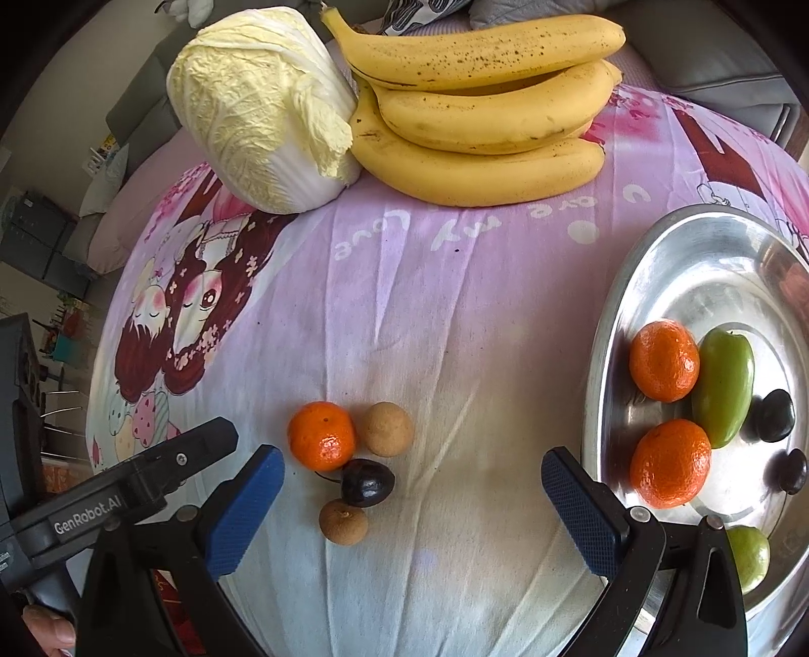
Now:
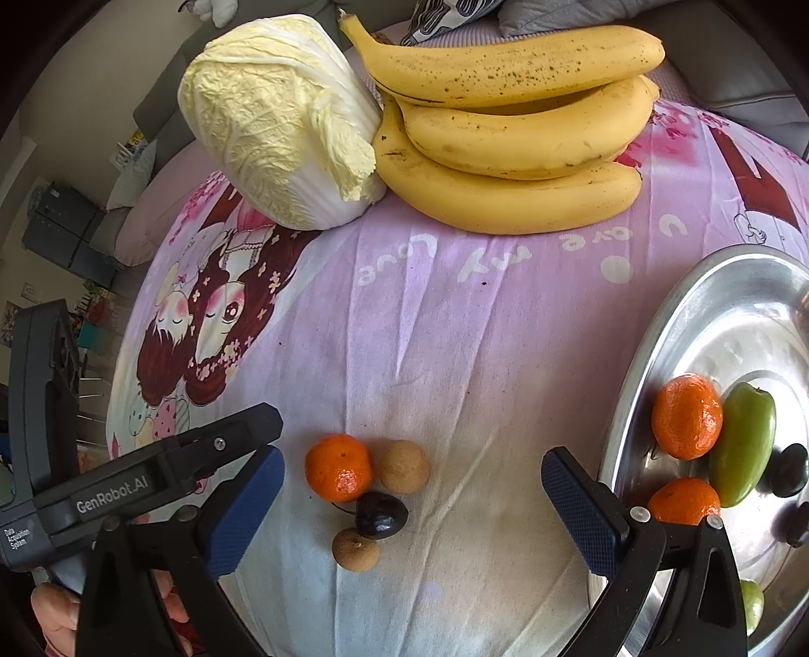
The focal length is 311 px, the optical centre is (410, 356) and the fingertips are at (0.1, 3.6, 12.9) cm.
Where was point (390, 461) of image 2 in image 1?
[373, 421]
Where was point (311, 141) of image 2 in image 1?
[292, 121]
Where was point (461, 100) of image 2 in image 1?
[433, 83]
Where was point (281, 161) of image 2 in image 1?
[263, 141]
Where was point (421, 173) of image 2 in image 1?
[394, 151]
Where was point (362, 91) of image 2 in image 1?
[340, 78]
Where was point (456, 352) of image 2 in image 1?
[432, 314]
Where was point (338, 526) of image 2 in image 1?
[324, 499]
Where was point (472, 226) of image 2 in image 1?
[443, 199]
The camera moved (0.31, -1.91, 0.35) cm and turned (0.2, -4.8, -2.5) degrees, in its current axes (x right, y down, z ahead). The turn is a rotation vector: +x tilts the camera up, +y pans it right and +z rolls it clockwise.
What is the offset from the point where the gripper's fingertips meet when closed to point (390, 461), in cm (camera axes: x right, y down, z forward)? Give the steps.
In image 1: (373, 421)
Lens distortion: too large to triangulate
Depth ~ 14.2 cm
Right of the camera ~ -1.0 cm
Down from the camera ~ 5.0 cm
From the fingertips = (right, down, depth) - fingertips = (-1.0, 5.0, 14.2) - (0.1, 3.6, 12.9) = (-1.1, 1.4, 1.3) cm
Between the fingers? maybe
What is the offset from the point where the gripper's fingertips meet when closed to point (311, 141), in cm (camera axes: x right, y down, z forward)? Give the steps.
In image 1: (292, 121)
Lens distortion: too large to triangulate
Depth ~ 12.9 cm
Right of the camera ~ -5.2 cm
Down from the camera ~ -11.4 cm
From the fingertips = (right, down, depth) - fingertips = (-5.2, -11.4, 12.9) - (0.1, 3.6, 12.9) = (-5.3, -15.0, 0.0) cm
Between the fingers? no
